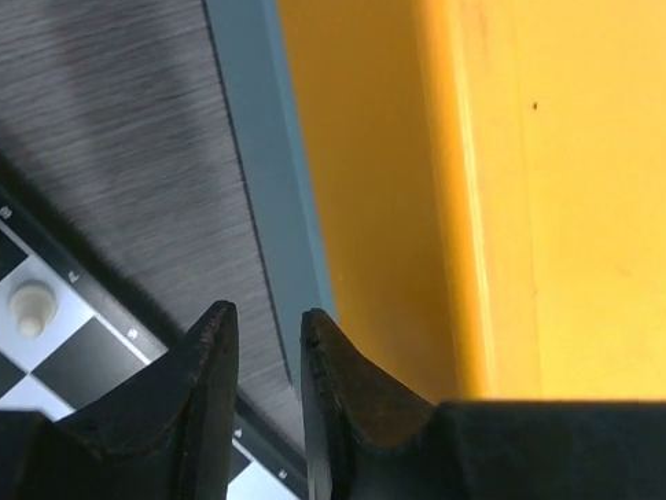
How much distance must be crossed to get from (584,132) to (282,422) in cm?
18.7

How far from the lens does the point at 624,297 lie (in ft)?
0.441

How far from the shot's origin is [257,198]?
0.757 ft

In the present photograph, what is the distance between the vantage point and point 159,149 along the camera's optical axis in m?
0.220

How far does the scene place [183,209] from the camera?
0.754ft

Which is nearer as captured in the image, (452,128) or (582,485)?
(582,485)

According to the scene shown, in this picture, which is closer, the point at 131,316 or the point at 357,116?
the point at 357,116

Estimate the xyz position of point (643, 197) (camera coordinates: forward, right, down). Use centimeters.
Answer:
(12.9, 6.4, -1.1)

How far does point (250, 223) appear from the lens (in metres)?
0.243

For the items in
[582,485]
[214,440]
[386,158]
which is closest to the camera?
[582,485]

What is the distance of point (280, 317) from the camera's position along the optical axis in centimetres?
24.7

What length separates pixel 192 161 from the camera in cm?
22.6

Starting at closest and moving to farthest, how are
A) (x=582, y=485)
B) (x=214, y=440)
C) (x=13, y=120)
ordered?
(x=582, y=485)
(x=214, y=440)
(x=13, y=120)

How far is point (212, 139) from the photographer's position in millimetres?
227

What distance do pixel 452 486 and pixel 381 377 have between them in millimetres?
59

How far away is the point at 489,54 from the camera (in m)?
0.098

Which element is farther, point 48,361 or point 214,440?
point 48,361

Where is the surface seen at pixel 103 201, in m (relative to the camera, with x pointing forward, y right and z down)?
(0.216, -0.087, -0.018)

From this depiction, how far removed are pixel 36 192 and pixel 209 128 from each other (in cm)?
6.8

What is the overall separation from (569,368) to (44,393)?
6.97 inches

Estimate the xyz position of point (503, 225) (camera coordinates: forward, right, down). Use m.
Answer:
(0.107, 0.029, -0.004)
